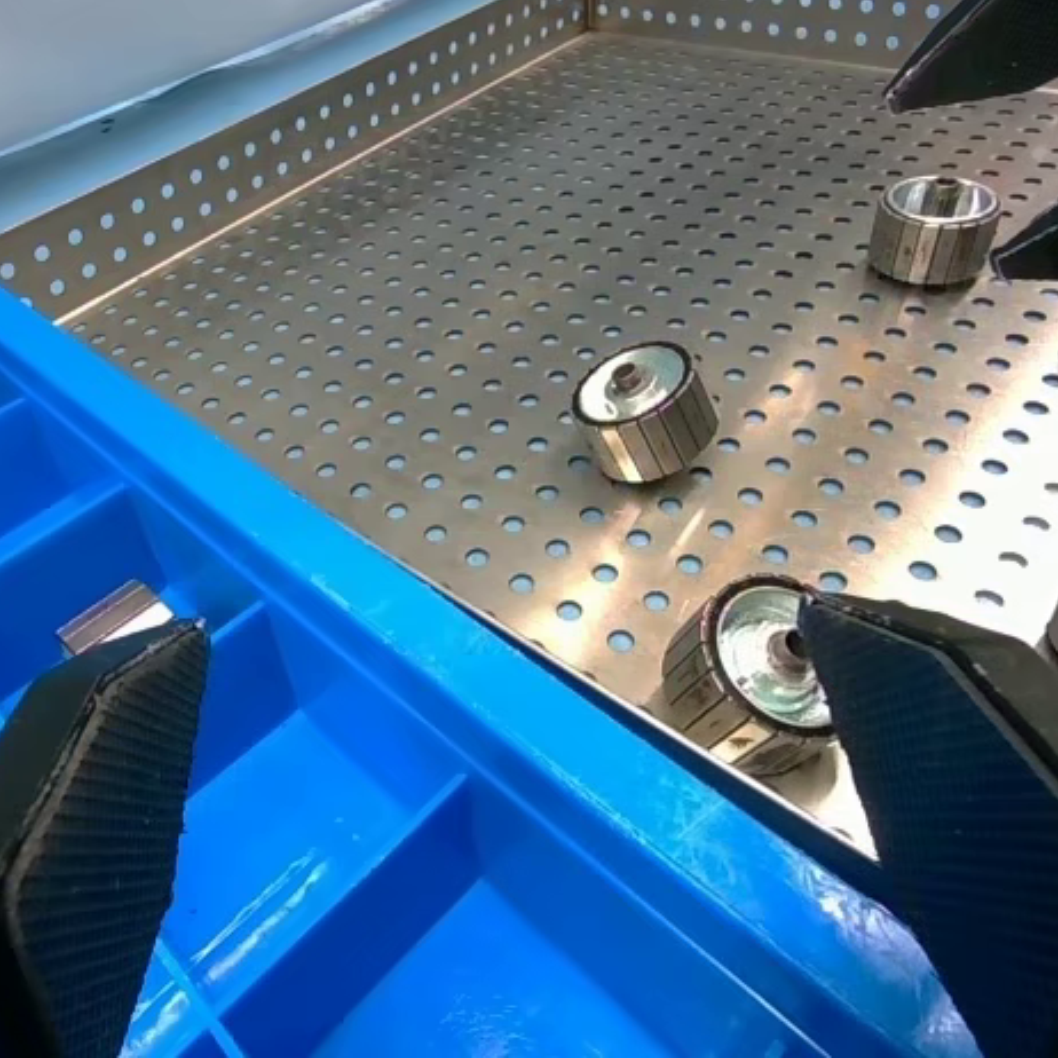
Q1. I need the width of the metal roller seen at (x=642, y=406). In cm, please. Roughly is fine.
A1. 4 cm

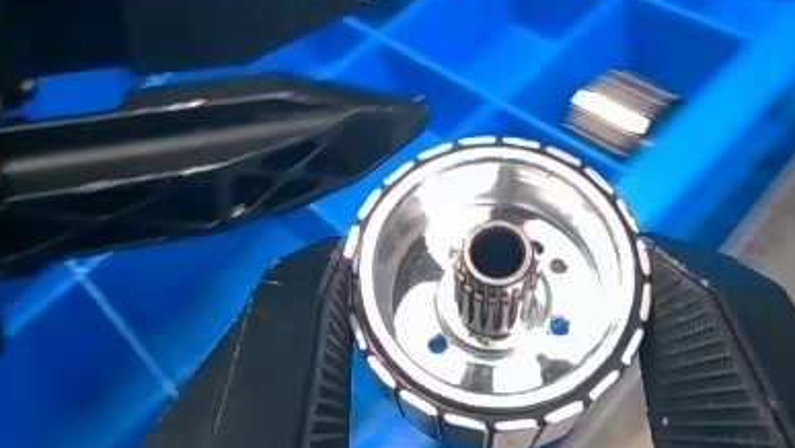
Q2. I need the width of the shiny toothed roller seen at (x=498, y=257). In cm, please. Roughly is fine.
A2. 4 cm

